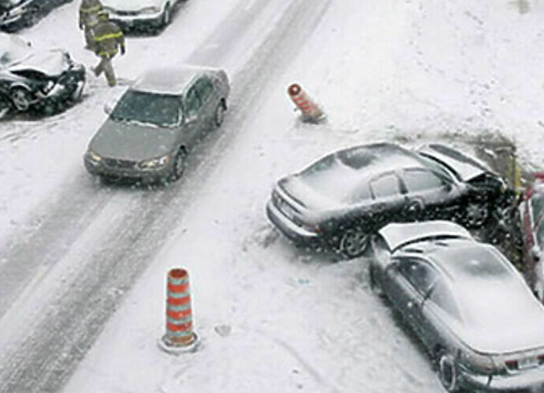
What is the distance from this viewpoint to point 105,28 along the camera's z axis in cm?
2078

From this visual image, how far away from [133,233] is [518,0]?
53.0ft

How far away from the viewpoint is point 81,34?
24477 mm

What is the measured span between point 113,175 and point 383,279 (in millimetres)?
5490

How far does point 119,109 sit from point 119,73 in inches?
178

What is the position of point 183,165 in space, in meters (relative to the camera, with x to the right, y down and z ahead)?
(-1.63, -0.57, 17.57)

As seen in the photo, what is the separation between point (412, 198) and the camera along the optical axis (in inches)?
596

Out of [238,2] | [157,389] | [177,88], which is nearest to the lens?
[157,389]

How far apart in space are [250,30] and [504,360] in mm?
14806

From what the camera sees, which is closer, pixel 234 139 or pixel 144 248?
pixel 144 248

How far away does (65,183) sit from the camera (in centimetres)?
1723

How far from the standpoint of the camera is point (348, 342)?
12962mm

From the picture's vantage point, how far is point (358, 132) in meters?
19.1

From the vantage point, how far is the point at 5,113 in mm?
20039

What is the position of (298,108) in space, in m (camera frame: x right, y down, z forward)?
(0.54, -1.82, 19.55)

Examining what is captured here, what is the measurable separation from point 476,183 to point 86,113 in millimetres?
8578

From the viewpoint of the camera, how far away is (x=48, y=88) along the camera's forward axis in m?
19.9

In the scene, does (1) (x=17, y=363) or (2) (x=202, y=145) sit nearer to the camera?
(1) (x=17, y=363)

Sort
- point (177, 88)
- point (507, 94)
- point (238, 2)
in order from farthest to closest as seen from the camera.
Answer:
point (238, 2) > point (507, 94) > point (177, 88)

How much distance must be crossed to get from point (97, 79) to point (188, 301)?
35.0 feet

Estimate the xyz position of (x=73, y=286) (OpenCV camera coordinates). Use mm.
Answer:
(-2951, 1334, 14103)

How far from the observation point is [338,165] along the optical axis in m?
15.5
